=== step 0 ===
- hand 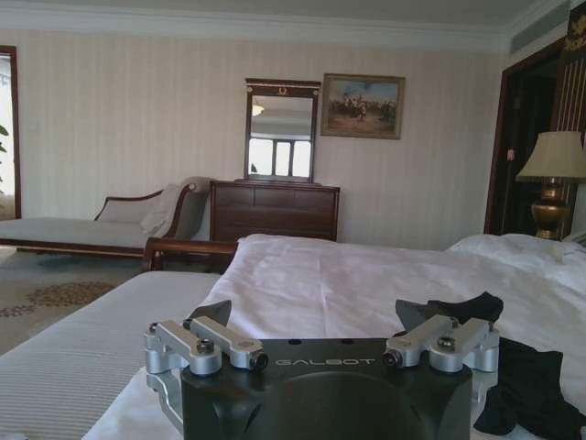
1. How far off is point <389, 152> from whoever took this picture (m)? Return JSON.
{"estimate_m": 3.62}
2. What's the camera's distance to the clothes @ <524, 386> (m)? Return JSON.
{"estimate_m": 0.45}
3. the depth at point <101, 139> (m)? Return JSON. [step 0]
{"estimate_m": 3.64}
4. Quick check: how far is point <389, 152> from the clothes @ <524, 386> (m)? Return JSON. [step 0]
{"estimate_m": 3.36}
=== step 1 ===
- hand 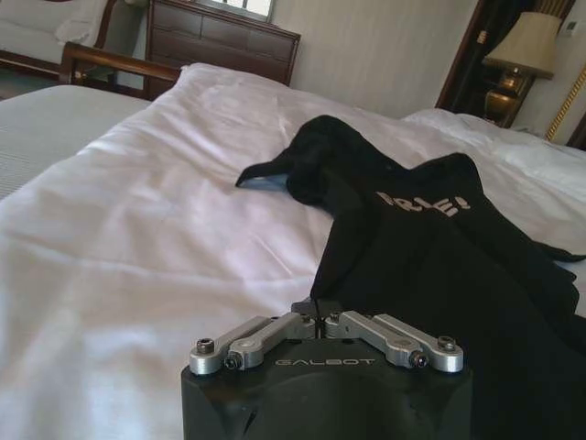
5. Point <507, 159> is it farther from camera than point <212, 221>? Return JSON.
{"estimate": true}
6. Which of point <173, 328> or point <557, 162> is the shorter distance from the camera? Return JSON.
{"estimate": "point <173, 328>"}
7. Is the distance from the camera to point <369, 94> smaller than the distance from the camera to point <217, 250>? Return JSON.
{"estimate": false}
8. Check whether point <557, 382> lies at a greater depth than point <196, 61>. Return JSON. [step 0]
{"estimate": false}
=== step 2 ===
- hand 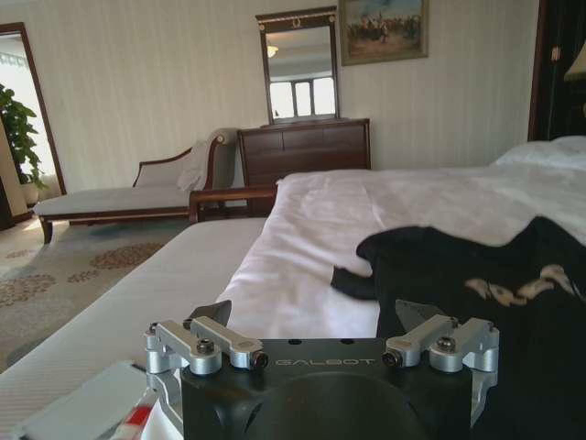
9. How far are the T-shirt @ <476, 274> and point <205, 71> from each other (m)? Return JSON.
{"estimate_m": 3.56}
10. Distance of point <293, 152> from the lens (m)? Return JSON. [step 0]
{"estimate_m": 3.60}
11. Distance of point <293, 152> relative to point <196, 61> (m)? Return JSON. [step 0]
{"estimate_m": 1.31}
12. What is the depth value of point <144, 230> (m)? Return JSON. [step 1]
{"estimate_m": 0.32}
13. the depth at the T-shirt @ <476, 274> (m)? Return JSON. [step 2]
{"estimate_m": 0.52}
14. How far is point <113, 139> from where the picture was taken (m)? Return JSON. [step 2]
{"estimate_m": 3.74}
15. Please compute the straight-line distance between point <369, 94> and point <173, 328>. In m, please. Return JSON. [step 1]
{"estimate_m": 3.66}
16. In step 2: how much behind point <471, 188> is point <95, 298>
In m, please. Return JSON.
{"estimate_m": 0.95}
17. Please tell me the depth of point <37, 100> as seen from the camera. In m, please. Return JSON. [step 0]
{"estimate_m": 3.59}
